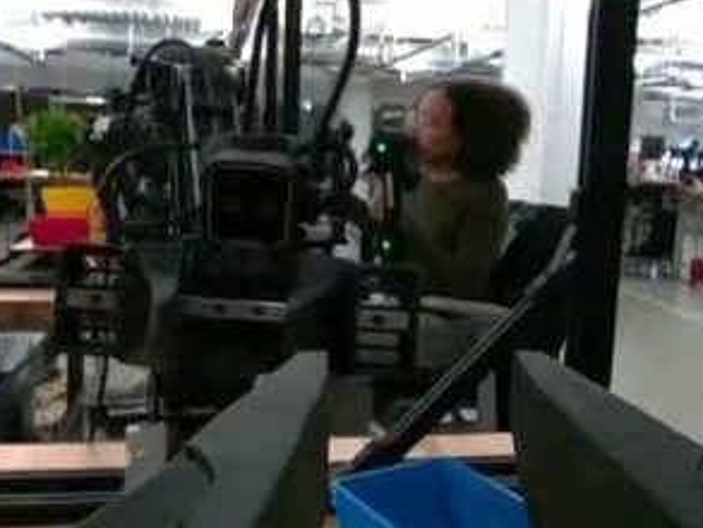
Question: Camera-to-spot at pixel (104, 8) range?
A: 4955 millimeters
B: 10020 millimeters
Answer: A

Question: Need depth of the spot at pixel (344, 262) from the camera.
A: 264 millimeters
B: 169 millimeters
C: 109 millimeters
D: 411 millimeters
Answer: D

Question: Going by depth from the camera, is the spot at pixel (605, 8) the nearer one relative to the spot at pixel (269, 166)?
A: Yes
B: No
Answer: B

Question: Depth estimate for the spot at pixel (433, 512), please.
A: 617 millimeters
B: 1017 millimeters
C: 374 millimeters
D: 1677 millimeters
Answer: A

Question: Please tell me the depth of the spot at pixel (401, 46) as seen from the camera.
A: 4923 millimeters
B: 2552 millimeters
Answer: A

Question: Tell me how far into the scene the spot at pixel (555, 404) sits, measured from the camera.
A: 128 millimeters
B: 191 millimeters
C: 58 millimeters
D: 86 millimeters
Answer: D

Question: Can you estimate how far the spot at pixel (269, 166) is from the spot at pixel (401, 46)?
A: 503 millimeters
B: 2239 millimeters
C: 1061 millimeters
D: 4722 millimeters
Answer: D

